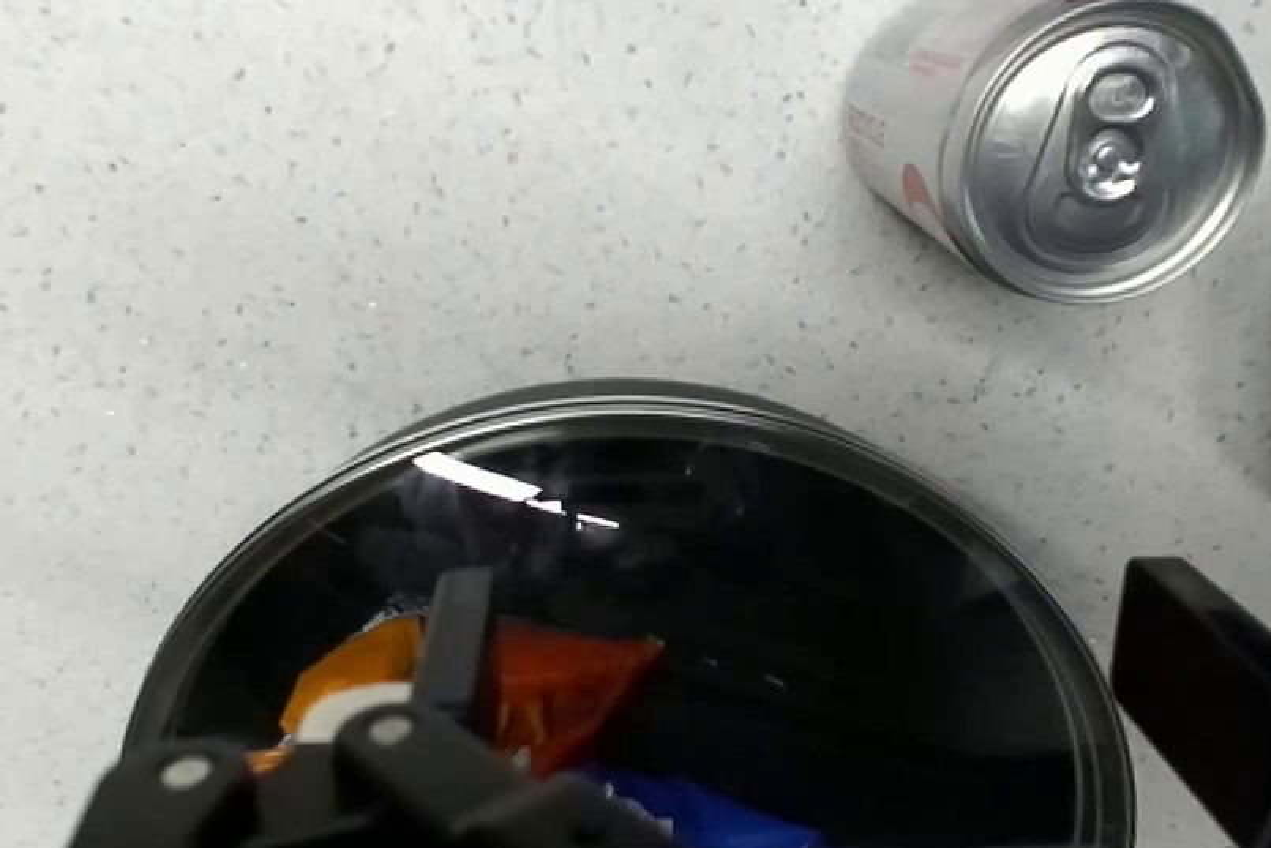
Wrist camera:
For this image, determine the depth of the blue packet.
Measured from the camera, the blue packet is 0.37 metres away.
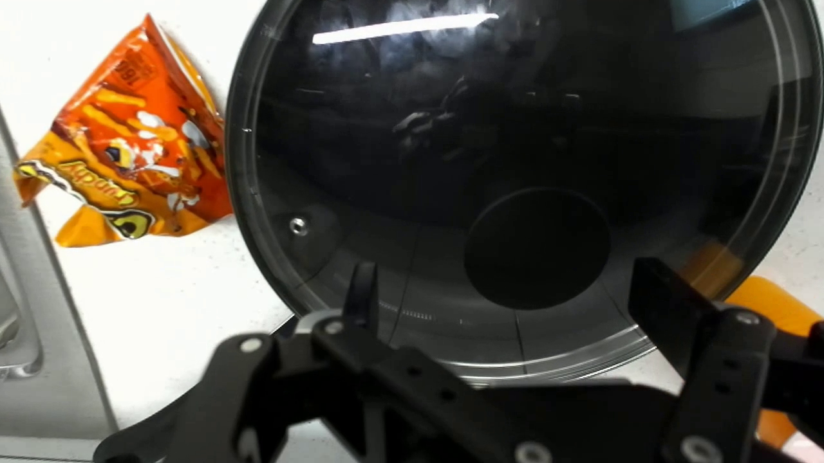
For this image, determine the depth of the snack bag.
Measured from the camera, the snack bag is 0.23 metres away.
